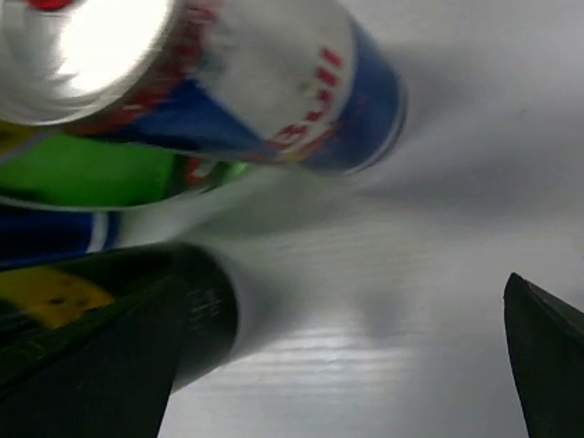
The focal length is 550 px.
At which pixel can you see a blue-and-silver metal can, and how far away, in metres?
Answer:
(226, 61), 0.103 m
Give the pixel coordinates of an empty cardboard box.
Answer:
Not in the image
